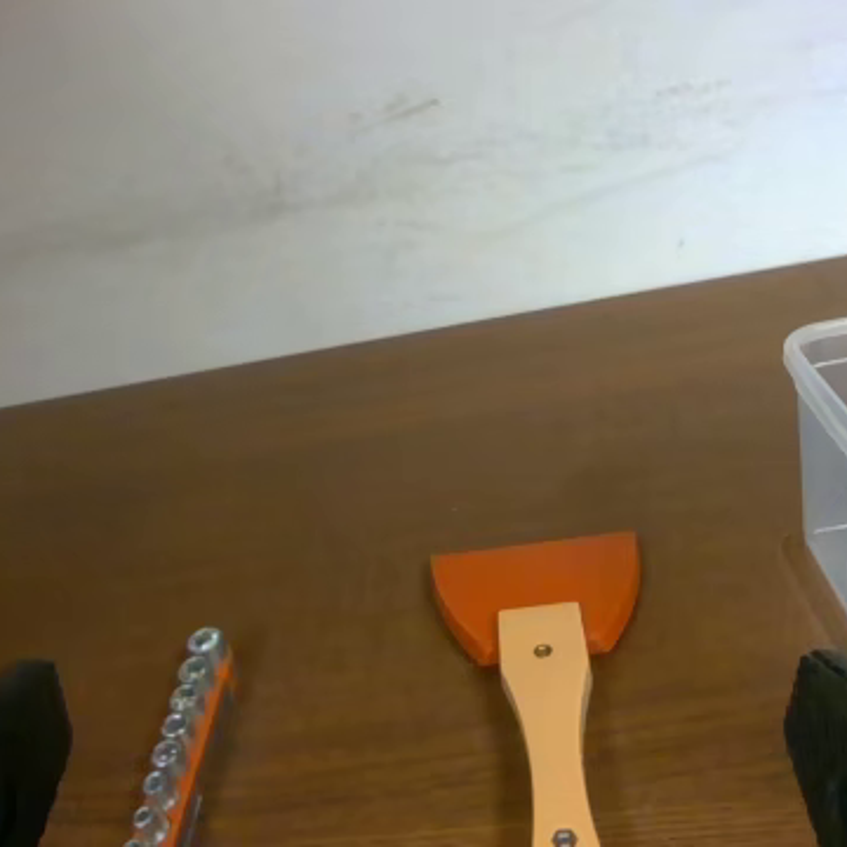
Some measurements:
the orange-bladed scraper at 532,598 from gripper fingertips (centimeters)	24.3
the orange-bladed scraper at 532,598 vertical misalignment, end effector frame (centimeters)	14.1 down
